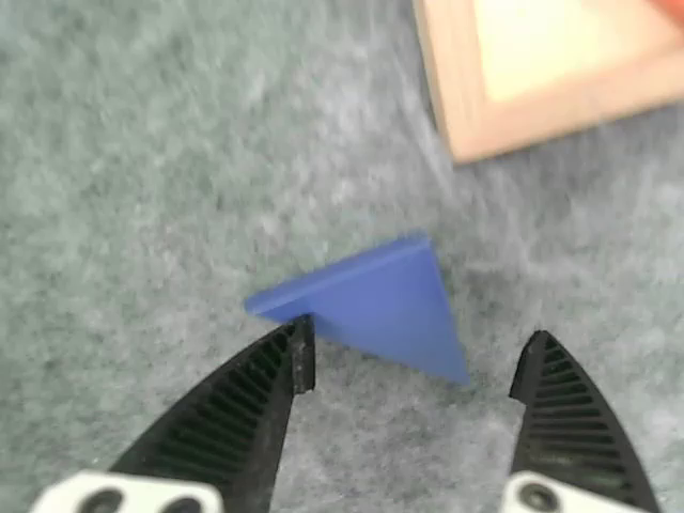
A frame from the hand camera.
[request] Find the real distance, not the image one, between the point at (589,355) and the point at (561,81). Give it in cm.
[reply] 8.5 cm
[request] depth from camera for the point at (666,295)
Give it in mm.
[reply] 143 mm
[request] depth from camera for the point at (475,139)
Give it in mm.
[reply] 108 mm
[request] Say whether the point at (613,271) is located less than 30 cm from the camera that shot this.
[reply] yes
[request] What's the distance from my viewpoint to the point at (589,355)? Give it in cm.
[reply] 14.9 cm
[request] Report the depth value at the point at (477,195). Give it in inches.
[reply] 4.8 in
